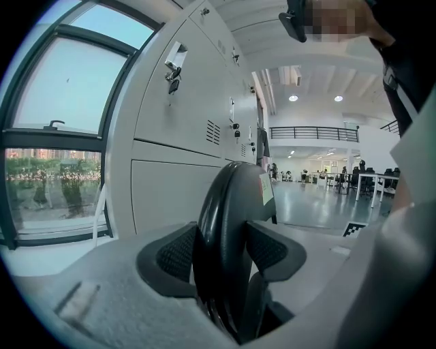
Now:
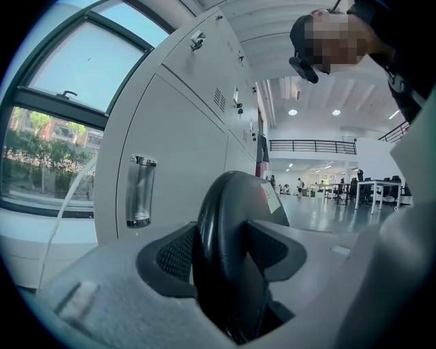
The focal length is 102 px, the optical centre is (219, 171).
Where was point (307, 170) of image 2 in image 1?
[309, 157]
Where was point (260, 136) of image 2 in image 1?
[260, 131]
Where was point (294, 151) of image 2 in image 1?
[296, 138]
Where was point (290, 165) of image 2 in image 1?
[292, 152]
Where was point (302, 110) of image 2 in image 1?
[303, 96]
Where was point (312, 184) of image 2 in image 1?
[314, 172]
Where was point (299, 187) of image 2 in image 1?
[301, 174]
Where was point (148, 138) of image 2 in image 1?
[154, 225]
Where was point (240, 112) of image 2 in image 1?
[237, 134]
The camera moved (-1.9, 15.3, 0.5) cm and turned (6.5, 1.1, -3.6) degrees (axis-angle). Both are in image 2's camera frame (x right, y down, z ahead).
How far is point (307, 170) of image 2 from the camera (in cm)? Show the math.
Match in image 1: (309, 157)
Lens distortion: too large to triangulate
Depth ~ 567.8 cm
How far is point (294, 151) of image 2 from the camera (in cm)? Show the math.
Match in image 1: (296, 138)
Lens distortion: too large to triangulate
Depth ~ 577.5 cm
